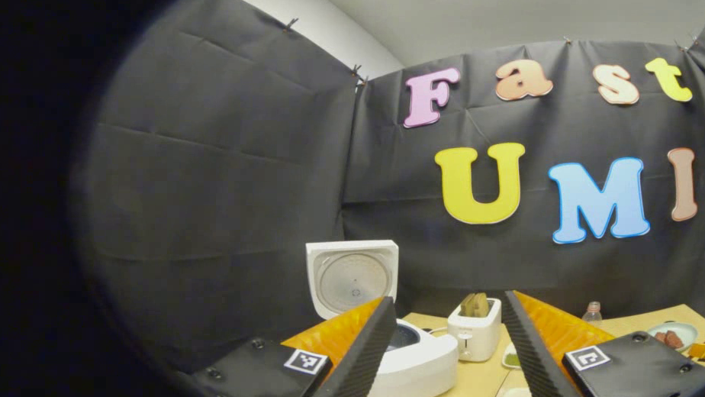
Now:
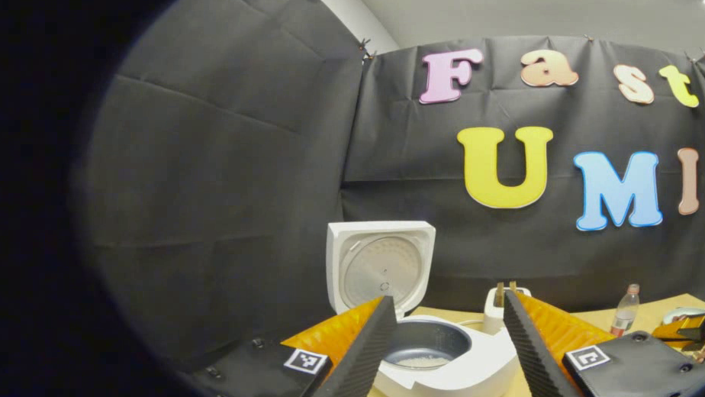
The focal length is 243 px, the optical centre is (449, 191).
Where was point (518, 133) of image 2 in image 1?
[490, 151]
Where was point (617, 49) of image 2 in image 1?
[598, 48]
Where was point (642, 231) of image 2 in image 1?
[627, 242]
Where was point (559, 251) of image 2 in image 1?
[537, 264]
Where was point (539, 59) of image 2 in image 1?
[514, 70]
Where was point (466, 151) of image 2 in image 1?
[443, 172]
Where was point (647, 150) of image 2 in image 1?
[630, 155]
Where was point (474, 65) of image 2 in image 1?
[451, 84]
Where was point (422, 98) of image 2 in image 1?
[405, 123]
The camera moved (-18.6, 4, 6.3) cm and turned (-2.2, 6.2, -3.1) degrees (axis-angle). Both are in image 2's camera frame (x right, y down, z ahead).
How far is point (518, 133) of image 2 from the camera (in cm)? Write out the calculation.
Same point in image 1: (490, 151)
Lens distortion: too large to triangulate
Estimated depth ≈ 86.7 cm
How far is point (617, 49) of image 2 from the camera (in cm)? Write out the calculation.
Same point in image 1: (598, 48)
Lens distortion: too large to triangulate
Estimated depth ≈ 81.5 cm
